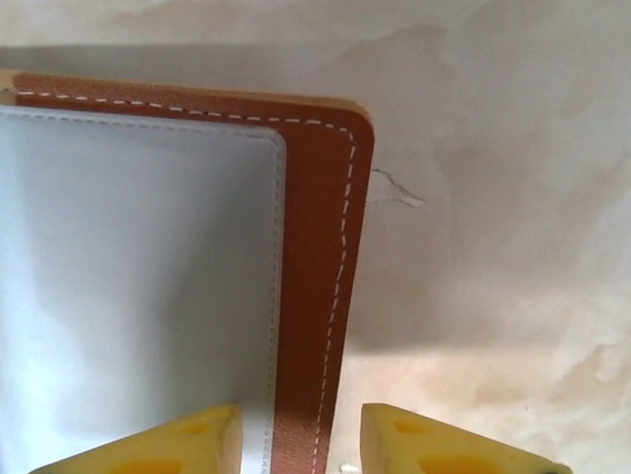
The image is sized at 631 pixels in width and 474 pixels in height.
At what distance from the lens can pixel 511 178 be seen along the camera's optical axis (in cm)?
9.7

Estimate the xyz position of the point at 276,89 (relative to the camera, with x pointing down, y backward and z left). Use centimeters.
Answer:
(-2.7, -8.5, 0.7)

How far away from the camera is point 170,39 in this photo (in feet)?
0.26

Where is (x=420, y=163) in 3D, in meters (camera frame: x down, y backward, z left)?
(-0.015, -0.094, -0.021)

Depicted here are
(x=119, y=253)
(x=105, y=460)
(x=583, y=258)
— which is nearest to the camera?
(x=105, y=460)

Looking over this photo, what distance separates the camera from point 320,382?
9.5 cm

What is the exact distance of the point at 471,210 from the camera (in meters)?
0.10

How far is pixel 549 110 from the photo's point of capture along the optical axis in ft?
0.31

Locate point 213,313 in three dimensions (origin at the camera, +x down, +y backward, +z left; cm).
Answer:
(1.5, -9.2, 2.1)

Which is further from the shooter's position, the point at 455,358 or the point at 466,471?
the point at 455,358

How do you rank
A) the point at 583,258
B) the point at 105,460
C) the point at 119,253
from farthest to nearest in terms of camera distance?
the point at 583,258
the point at 119,253
the point at 105,460

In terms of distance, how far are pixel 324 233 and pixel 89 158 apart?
0.04 metres

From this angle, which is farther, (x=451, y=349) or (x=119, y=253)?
(x=451, y=349)

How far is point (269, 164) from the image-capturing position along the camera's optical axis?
0.263ft

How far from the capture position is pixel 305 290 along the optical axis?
0.09m

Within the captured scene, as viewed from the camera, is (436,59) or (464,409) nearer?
(436,59)

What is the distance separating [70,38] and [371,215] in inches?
2.51

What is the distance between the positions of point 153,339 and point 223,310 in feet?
0.06

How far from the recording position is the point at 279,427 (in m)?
0.10

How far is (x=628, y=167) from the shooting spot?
100 millimetres

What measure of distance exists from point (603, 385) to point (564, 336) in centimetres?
2.2

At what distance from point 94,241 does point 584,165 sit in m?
0.10

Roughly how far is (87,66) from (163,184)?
2.4 centimetres
